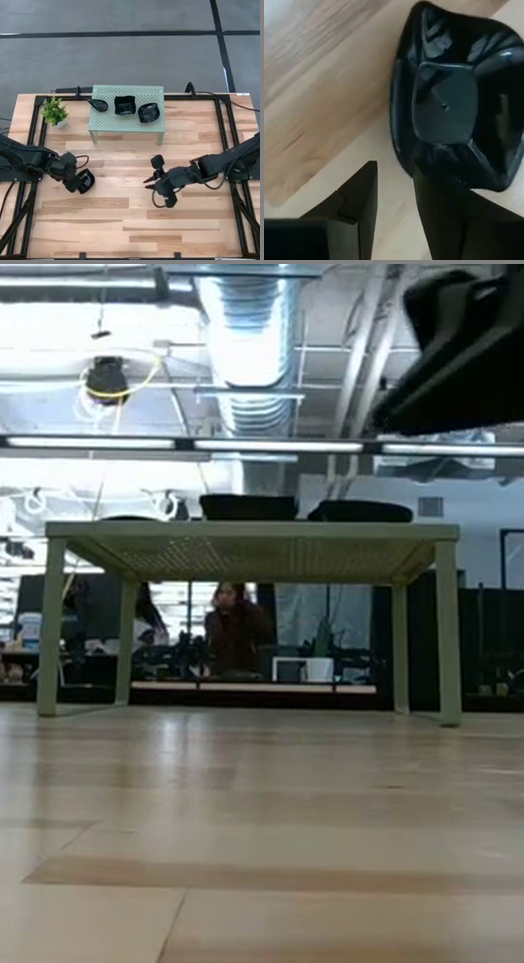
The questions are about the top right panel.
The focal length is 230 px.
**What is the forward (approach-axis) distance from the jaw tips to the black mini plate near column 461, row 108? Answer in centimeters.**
The black mini plate near column 461, row 108 is 1.7 centimeters ahead.

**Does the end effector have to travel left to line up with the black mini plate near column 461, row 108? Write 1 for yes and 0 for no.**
0

